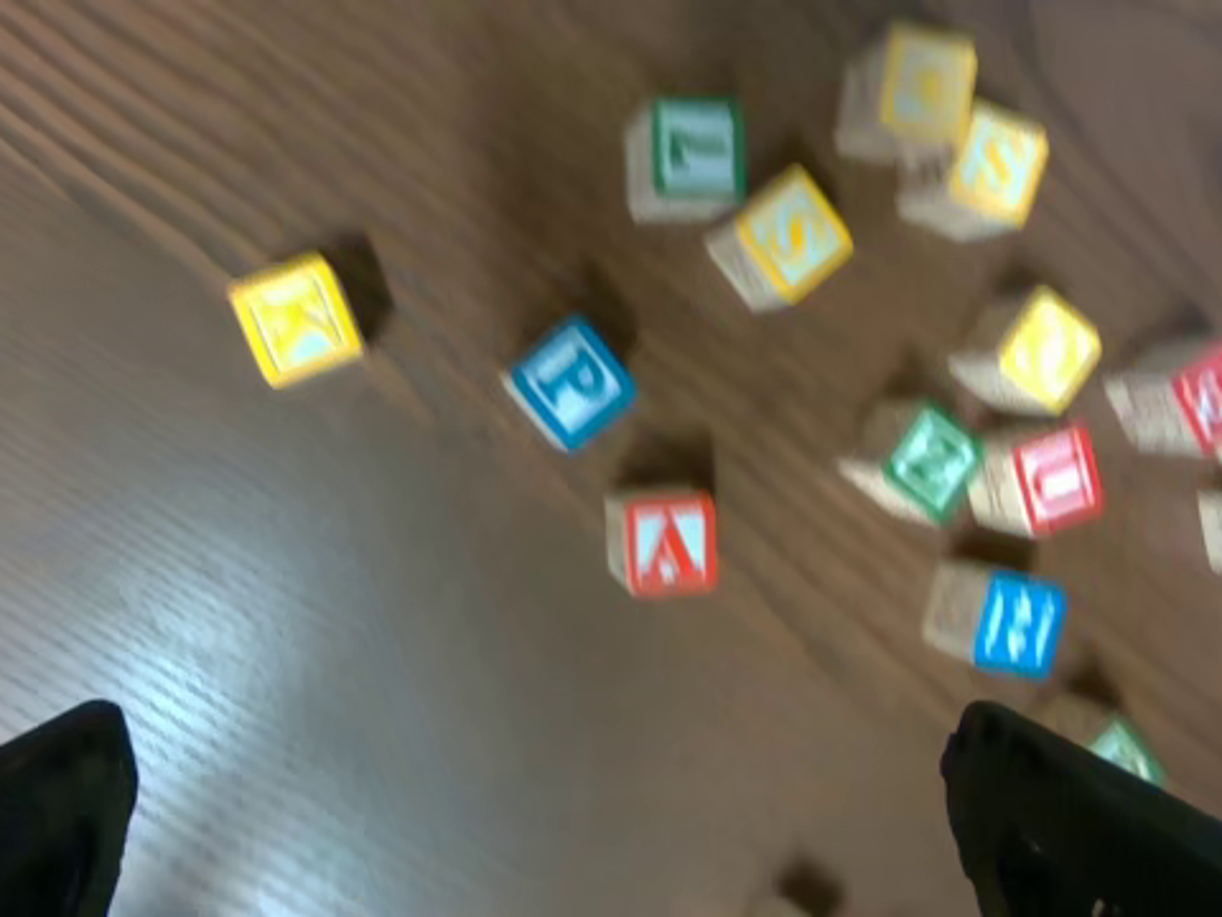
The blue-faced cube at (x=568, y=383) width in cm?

3.2 centimeters.

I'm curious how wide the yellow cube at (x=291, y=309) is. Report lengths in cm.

3.1 centimeters.

